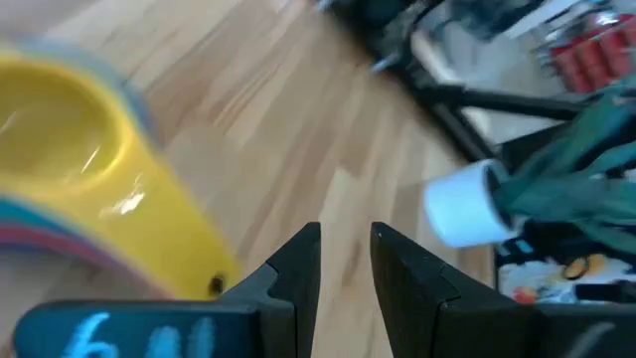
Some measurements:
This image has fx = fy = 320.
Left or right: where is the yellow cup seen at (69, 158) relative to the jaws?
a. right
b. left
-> b. left
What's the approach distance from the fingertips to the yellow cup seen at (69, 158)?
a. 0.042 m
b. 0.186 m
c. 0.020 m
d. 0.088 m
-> c. 0.020 m
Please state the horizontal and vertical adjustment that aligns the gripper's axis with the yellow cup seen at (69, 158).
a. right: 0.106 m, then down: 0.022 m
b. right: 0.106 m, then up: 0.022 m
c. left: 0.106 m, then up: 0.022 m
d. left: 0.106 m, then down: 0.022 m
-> c. left: 0.106 m, then up: 0.022 m
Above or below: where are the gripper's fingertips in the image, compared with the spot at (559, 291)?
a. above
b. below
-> a. above
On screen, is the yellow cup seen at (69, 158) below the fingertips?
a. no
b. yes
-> a. no
